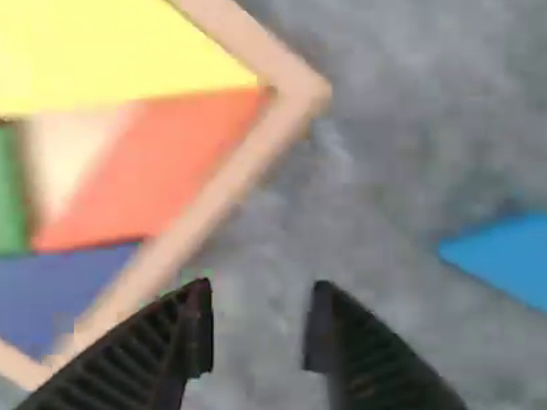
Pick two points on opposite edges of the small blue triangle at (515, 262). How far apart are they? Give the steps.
True size: about 2.4 cm
Endpoints: (501, 290), (542, 213)
Size in the image = sqrt((542 - 501)^2 + (290 - 213)^2) = 87 px
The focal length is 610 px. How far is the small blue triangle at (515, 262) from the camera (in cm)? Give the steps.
Depth = focal length * true size / size in the image = 610 * 2.4 / 87 = 16.8 cm
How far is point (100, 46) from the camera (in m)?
0.151
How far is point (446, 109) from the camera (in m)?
0.166
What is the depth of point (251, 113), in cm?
16.0
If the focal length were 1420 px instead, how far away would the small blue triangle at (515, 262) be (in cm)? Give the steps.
Depth = focal length * true size / size in the image = 1420 * 2.4 / 87 = 39.2 cm
